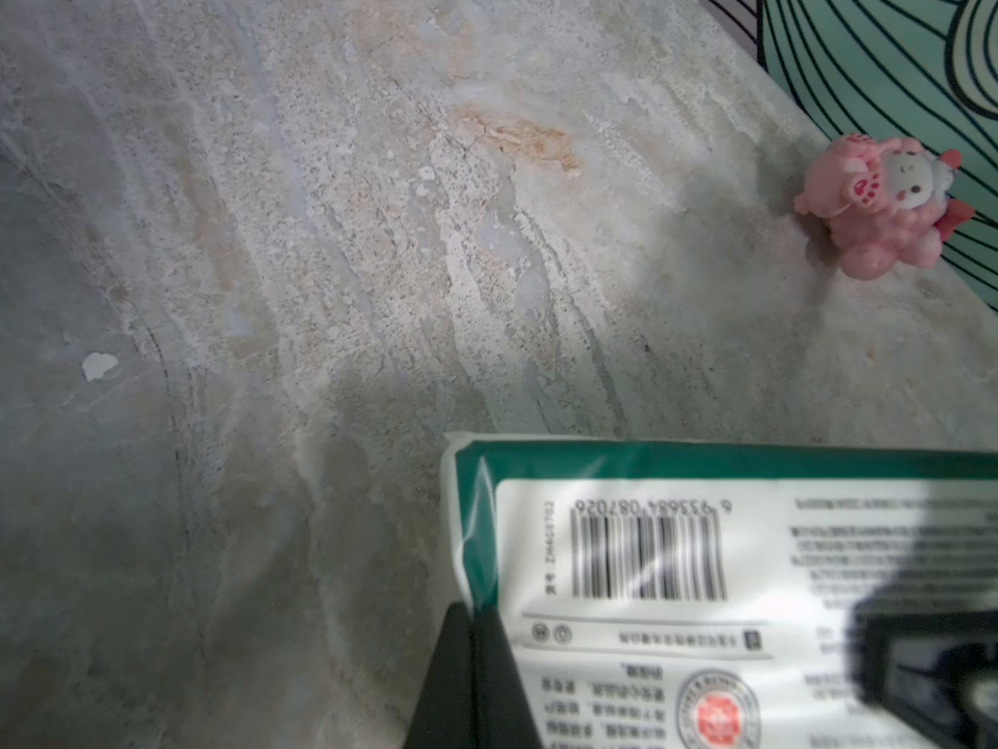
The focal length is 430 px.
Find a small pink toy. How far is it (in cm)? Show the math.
Location: (874, 185)
Endpoints: (869, 137), (895, 262)
Apparent span = sqrt((895 - 869)**2 + (262 - 137)**2) = 128 px
True span ~ 5.5 cm
Distance from the camera = focal length * true span / apparent span = 430 * 5.5 / 128 = 18.5 cm
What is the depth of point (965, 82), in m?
0.244
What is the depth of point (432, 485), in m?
0.144
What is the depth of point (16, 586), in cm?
11.0
